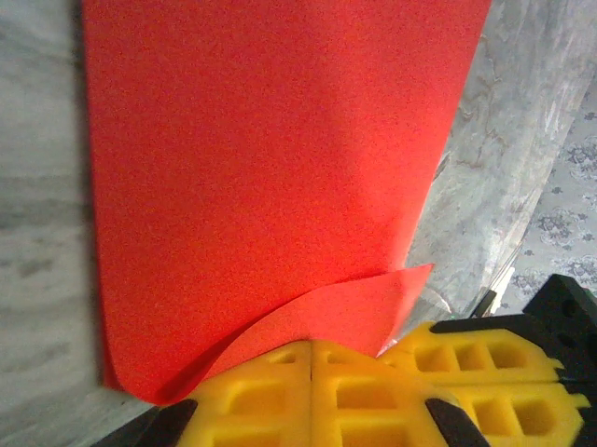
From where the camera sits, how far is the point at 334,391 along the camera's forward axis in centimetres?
6.6

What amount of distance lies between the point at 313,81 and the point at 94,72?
0.114 ft

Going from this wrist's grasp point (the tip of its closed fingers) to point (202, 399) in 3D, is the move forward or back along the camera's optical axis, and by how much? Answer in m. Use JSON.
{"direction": "back", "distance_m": 0.029}

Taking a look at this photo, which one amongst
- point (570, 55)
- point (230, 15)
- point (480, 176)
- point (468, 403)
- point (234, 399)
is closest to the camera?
point (230, 15)

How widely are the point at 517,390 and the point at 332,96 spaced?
0.330 feet

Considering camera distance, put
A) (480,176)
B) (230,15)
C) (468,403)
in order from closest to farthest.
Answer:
1. (230,15)
2. (468,403)
3. (480,176)

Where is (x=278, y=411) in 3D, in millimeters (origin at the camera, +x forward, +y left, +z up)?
(63, 4, -32)

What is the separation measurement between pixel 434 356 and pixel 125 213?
11.5 centimetres

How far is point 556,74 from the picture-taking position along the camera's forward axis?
0.243 metres

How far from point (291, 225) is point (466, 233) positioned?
6.69 inches

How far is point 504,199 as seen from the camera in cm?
27.3

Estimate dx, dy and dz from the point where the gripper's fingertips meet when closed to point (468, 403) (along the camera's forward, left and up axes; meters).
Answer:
(0.014, -0.047, -0.018)

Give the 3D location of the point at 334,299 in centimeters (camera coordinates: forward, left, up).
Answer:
(9.6, -0.8, -2.0)

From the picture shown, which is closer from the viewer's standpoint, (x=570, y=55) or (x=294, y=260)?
(x=294, y=260)

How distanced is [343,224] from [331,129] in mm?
25

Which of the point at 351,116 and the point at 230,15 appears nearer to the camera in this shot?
the point at 230,15

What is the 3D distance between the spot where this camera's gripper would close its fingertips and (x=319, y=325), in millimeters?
9

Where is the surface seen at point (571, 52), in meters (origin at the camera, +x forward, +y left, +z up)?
(0.255, -0.189, 0.121)

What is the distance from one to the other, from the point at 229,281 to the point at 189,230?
0.015m

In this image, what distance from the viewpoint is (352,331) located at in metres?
0.111

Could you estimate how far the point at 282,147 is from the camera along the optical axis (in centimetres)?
6.2

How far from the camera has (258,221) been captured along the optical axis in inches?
2.53

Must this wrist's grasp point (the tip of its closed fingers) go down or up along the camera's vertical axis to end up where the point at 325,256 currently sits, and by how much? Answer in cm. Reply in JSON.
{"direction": "up", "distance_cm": 2.7}

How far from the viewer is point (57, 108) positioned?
0.035 metres

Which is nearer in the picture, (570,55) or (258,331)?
(258,331)

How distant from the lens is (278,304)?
0.260ft

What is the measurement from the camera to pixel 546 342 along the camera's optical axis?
0.396 feet
